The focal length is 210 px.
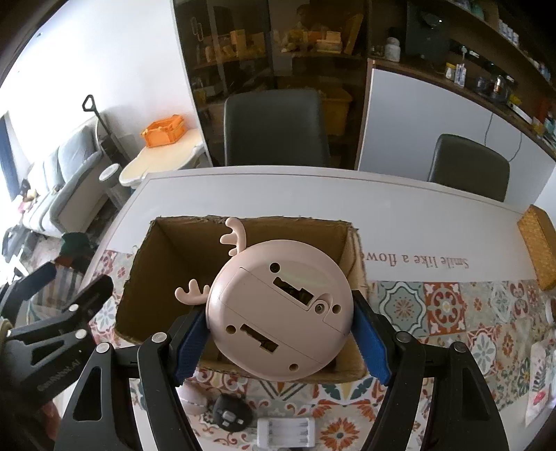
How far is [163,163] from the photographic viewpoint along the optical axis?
1.072 meters

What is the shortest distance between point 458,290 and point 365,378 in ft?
0.792

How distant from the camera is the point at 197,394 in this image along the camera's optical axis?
21.4 cm

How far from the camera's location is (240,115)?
0.694 metres

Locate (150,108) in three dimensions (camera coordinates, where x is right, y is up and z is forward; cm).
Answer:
(-99.3, 99.6, 118.2)

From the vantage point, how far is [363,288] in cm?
16.6

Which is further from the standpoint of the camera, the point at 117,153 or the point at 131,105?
the point at 117,153

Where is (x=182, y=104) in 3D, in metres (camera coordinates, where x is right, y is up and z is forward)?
(-0.693, 0.945, 1.177)

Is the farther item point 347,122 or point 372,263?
point 347,122

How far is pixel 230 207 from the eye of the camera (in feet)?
1.466

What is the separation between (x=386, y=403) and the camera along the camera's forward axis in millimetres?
42

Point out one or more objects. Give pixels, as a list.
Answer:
- white ribbed holder (286, 430)

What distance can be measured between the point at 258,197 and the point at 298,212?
0.098 meters

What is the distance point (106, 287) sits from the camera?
11.2 cm

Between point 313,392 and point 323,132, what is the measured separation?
0.780m

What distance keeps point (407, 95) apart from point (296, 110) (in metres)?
0.471

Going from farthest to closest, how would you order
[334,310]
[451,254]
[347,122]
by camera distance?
[347,122]
[451,254]
[334,310]

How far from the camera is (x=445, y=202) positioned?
0.425 m
